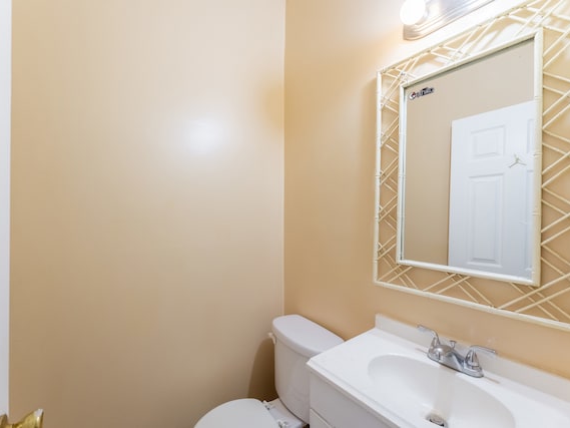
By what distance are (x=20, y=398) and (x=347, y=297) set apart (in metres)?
1.28

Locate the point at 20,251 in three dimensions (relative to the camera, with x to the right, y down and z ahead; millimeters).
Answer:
(-937, 131, 937)

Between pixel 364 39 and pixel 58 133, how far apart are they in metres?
1.26

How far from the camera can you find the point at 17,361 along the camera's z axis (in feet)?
3.07

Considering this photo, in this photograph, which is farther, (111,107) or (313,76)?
(313,76)

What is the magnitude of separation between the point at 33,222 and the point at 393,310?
1364 millimetres

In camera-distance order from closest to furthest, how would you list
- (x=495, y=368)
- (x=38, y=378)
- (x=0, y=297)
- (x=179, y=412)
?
1. (x=0, y=297)
2. (x=495, y=368)
3. (x=38, y=378)
4. (x=179, y=412)

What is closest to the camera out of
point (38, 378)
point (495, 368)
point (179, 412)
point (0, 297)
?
point (0, 297)

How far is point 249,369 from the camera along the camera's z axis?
142cm

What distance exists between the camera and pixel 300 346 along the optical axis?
3.67 feet

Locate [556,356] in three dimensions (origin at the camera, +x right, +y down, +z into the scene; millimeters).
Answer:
(682, 357, 655)

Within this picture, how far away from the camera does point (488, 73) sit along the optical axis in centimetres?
77

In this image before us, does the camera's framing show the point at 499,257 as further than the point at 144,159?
No

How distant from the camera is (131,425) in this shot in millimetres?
1135

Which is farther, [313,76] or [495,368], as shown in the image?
[313,76]

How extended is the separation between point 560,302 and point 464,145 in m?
0.49

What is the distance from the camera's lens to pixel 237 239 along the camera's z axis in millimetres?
1380

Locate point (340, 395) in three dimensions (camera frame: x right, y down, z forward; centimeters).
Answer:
(15, 51, 73)

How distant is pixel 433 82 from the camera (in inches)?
35.0

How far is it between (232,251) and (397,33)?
1171 millimetres

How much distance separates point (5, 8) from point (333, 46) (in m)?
1.12

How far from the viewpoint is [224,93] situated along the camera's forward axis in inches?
52.2

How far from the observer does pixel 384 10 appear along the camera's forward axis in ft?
3.32
